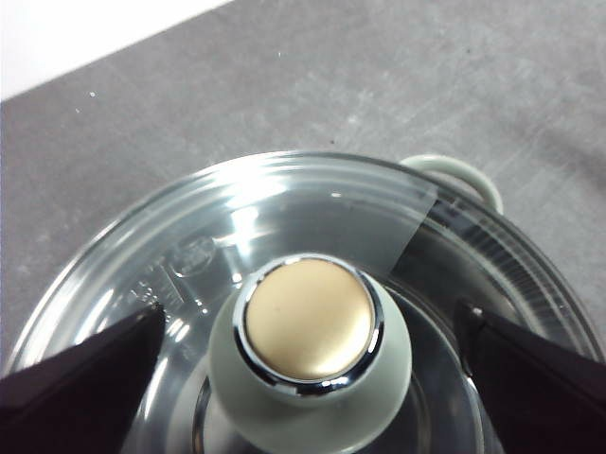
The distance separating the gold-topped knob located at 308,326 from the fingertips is 0.005m.
